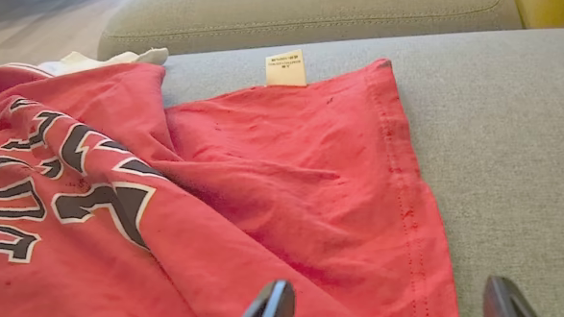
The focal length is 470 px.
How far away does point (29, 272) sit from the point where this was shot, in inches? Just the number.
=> 8.9
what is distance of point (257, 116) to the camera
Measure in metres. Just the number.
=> 0.307
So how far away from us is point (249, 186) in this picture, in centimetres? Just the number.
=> 22.1
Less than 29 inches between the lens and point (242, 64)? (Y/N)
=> Y
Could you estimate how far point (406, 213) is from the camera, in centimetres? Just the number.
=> 20.6
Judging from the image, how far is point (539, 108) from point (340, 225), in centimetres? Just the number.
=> 15.4
